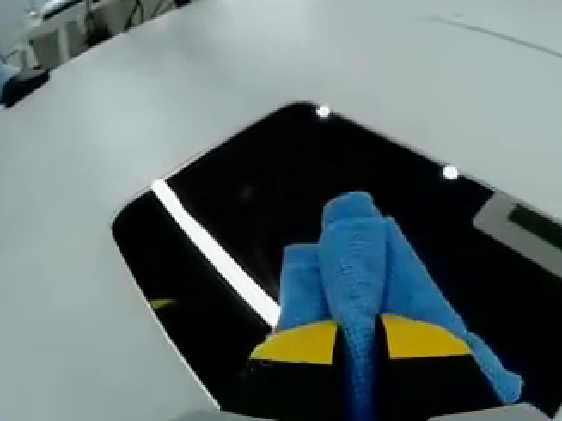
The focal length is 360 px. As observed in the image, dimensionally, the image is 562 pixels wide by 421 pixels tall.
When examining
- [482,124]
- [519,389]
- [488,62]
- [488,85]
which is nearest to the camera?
[519,389]

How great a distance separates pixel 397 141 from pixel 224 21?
37.8 centimetres

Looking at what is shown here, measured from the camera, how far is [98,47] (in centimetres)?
53.8

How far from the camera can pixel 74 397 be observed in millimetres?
133

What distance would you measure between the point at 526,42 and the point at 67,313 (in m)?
0.442

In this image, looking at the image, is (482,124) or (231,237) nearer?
(231,237)

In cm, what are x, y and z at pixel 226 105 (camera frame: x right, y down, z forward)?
(-4.5, -8.2, 27.9)

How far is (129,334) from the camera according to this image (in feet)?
0.504

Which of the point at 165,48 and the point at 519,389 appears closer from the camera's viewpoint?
the point at 519,389

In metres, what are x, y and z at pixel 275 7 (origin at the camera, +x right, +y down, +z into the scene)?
(-0.016, -0.290, 0.467)

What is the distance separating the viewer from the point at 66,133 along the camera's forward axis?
315 millimetres

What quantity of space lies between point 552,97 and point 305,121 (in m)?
0.192

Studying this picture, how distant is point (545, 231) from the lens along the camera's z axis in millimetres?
135

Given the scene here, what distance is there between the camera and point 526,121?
0.647 feet

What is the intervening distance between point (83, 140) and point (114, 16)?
3459 mm

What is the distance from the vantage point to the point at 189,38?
433 mm

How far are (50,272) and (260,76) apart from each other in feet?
0.760

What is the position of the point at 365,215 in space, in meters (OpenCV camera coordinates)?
(0.033, 0.002, 0.140)

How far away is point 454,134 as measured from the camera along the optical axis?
202 mm

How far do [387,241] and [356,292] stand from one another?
3.0cm

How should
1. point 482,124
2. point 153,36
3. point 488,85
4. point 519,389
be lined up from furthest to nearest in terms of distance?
1. point 153,36
2. point 488,85
3. point 482,124
4. point 519,389

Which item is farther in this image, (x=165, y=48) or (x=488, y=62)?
(x=165, y=48)

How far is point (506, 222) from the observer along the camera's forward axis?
0.475 feet
